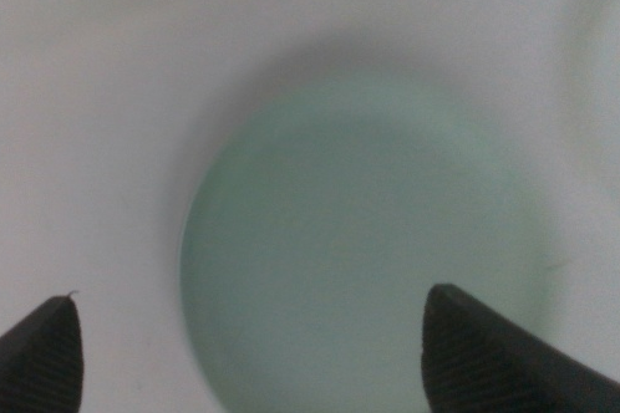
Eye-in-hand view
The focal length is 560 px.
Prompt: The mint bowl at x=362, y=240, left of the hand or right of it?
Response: right

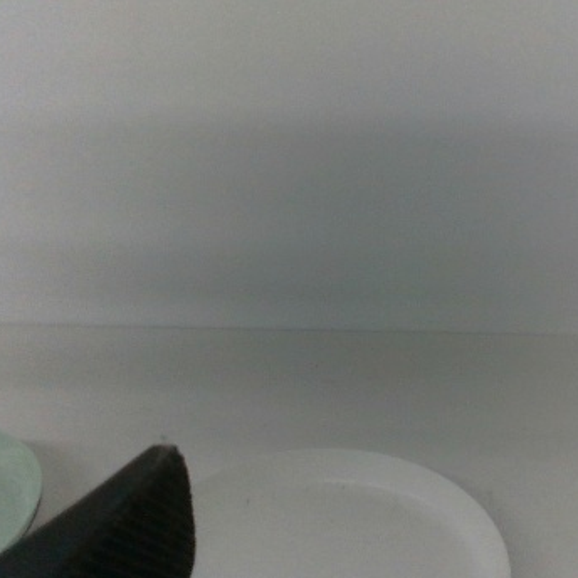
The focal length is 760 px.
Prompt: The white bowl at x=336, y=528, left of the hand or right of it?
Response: left

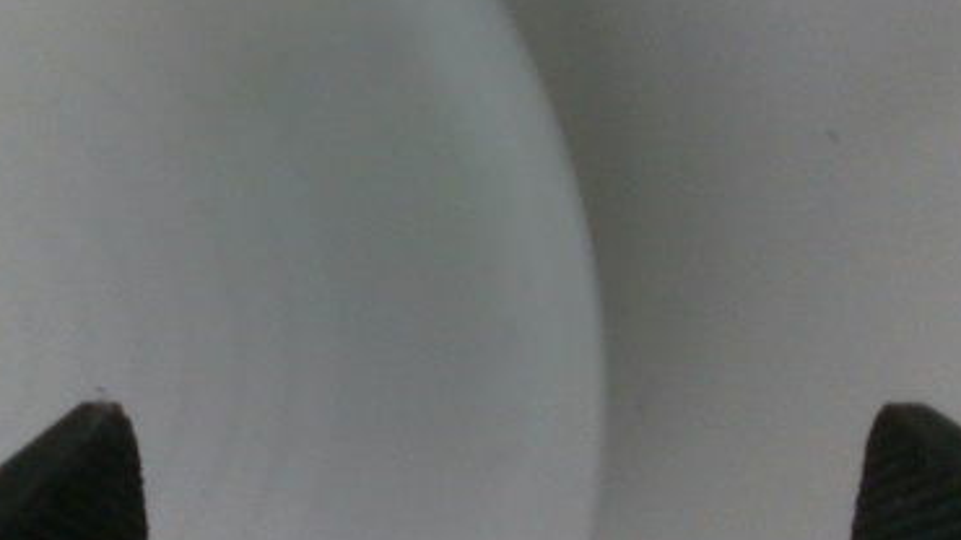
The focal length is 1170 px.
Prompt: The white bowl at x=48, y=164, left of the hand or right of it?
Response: left

